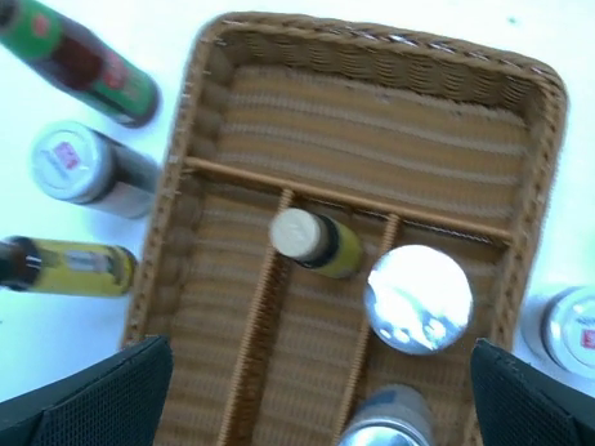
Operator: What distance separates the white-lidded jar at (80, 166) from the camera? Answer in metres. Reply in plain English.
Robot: The white-lidded jar at (80, 166) appears at a camera distance of 0.377 m.
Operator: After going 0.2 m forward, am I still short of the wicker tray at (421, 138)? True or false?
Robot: True
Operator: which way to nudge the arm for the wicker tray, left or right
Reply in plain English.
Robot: To bring the tool in line with the wicker tray, nudge it right.
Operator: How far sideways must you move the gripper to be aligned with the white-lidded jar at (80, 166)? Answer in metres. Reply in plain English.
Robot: The left-right offset of the white-lidded jar at (80, 166) with respect to the end effector is 0.191 m to the left.
